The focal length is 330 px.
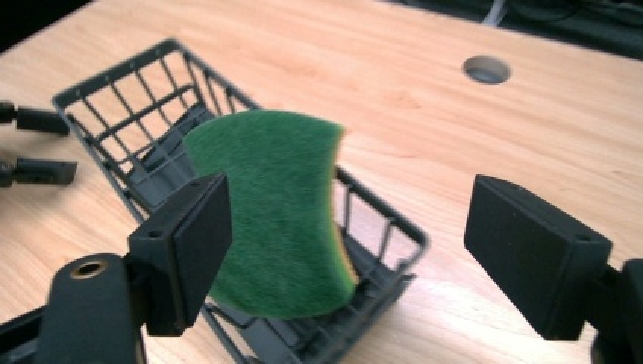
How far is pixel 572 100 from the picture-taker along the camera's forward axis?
0.328 metres

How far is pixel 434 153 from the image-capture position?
0.976 ft

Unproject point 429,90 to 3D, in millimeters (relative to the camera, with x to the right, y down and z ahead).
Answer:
(115, -97, 344)

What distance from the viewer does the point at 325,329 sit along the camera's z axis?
0.638 ft

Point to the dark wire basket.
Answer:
(122,106)

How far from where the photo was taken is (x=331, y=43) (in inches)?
15.61

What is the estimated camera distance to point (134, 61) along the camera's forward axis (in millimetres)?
230

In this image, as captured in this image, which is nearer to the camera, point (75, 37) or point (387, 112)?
point (387, 112)

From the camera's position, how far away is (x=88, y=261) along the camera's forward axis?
0.064m

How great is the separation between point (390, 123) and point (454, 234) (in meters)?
0.123

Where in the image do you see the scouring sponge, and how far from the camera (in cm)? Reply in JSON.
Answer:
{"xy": [276, 217], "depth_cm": 15.1}

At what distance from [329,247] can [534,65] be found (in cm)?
35.1

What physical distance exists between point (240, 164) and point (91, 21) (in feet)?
1.488

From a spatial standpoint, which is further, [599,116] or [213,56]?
[213,56]

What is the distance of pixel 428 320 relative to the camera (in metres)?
0.221

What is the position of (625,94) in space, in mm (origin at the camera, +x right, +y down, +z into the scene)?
(307, -89, 329)

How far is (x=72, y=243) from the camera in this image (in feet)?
0.869

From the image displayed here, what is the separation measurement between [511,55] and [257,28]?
0.308m

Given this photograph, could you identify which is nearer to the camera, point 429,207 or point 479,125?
point 429,207
